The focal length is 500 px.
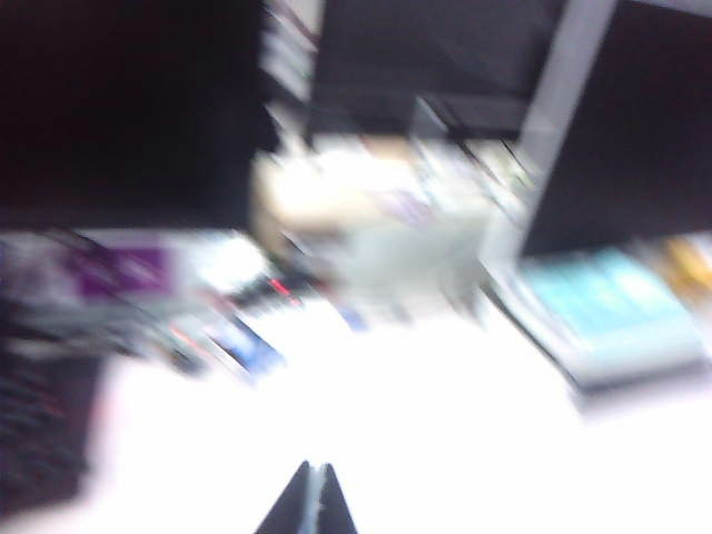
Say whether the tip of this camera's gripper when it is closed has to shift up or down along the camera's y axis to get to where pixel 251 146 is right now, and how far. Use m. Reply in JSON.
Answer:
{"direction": "up", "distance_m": 0.129}

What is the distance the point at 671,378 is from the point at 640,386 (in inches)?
2.60

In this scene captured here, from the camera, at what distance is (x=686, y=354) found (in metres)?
0.75

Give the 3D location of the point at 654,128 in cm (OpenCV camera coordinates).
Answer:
(31.8, -15.4, 55.9)

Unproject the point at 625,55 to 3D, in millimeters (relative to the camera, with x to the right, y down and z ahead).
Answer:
(245, -201, 478)

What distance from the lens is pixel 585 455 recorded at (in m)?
0.60

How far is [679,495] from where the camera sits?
1.856ft

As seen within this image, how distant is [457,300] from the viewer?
83.5 centimetres

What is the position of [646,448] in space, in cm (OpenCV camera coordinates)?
(34.3, 22.0, 62.0)

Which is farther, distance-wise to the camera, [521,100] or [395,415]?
[521,100]

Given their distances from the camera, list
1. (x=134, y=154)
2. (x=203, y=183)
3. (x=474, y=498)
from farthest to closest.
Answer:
(x=474, y=498)
(x=203, y=183)
(x=134, y=154)

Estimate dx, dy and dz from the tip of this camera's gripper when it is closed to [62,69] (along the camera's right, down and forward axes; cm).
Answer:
(-17.7, -16.0, 21.7)

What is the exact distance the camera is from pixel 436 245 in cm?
77.6

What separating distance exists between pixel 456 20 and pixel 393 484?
0.84m

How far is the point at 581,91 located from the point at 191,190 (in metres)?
0.37

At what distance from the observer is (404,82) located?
39.61 inches

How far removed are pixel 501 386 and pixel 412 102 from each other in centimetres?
61.7

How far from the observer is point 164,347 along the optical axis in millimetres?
633

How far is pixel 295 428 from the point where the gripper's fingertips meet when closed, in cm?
50.1

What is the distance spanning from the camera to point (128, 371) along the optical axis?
1.999 feet

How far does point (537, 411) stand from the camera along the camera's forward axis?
2.130 feet

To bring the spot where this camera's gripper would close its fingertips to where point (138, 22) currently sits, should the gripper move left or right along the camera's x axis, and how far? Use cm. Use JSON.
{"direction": "left", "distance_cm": 12.8}

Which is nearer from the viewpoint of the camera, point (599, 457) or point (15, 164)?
point (15, 164)

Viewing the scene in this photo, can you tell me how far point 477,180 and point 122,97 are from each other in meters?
0.62

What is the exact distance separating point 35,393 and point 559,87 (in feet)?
1.91

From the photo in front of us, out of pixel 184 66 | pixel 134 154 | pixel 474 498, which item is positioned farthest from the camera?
pixel 474 498

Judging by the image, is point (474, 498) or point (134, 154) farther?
point (474, 498)
